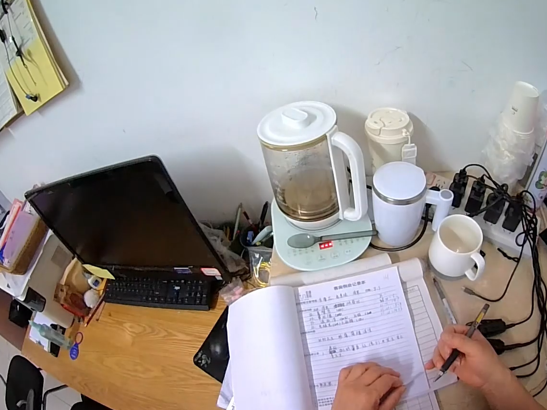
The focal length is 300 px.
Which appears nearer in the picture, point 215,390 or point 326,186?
point 326,186

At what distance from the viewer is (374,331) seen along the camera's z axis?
1.307 feet

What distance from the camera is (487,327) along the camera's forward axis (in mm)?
335

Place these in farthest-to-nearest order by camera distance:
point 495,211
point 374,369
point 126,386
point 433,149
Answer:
point 126,386, point 433,149, point 495,211, point 374,369

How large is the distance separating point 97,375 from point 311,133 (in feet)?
2.881

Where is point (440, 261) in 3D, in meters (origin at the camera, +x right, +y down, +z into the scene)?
(0.264, 0.093, 0.411)

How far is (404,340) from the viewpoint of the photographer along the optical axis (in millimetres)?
376

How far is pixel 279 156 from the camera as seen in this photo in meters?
0.452

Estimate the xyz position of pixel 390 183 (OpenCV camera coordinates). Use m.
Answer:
(0.182, -0.033, 0.435)

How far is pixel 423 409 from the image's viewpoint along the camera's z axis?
0.306m

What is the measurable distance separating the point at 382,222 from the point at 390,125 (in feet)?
0.549

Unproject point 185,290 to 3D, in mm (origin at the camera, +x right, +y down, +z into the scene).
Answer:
(-247, 234, 769)

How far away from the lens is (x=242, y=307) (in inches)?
18.94

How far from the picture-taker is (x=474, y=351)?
0.271 m

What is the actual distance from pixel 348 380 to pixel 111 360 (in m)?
0.724

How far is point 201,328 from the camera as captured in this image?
2.323 feet

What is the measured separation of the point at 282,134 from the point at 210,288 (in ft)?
1.631

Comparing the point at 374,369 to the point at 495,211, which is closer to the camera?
the point at 374,369

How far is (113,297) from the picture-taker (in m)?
0.836

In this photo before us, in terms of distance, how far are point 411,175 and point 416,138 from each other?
145 millimetres

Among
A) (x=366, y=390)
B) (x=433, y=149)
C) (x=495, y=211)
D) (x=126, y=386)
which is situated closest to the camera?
(x=366, y=390)

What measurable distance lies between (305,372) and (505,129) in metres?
0.519

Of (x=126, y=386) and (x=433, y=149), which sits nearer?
(x=433, y=149)
